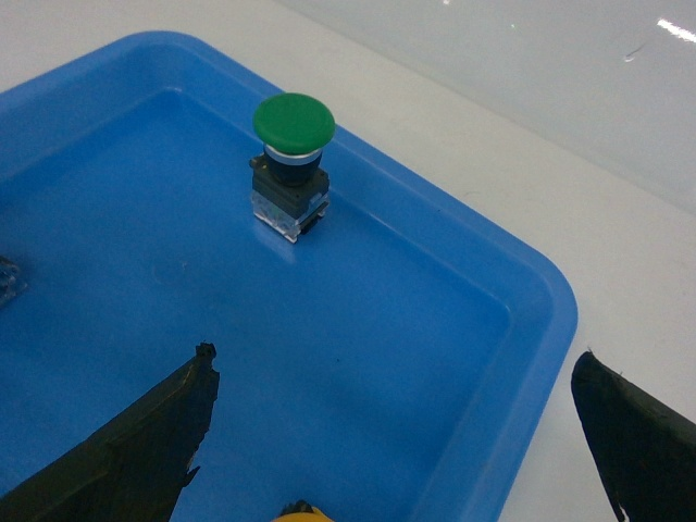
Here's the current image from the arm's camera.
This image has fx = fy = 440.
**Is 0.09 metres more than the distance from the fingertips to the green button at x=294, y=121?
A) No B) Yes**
A

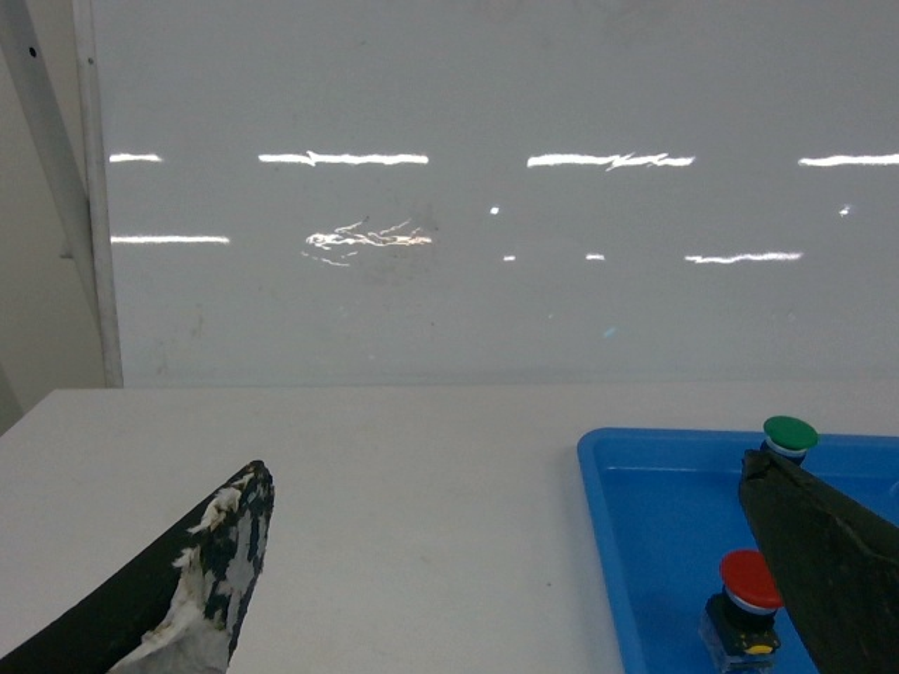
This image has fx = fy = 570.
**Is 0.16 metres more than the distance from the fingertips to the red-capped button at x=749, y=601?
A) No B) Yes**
A

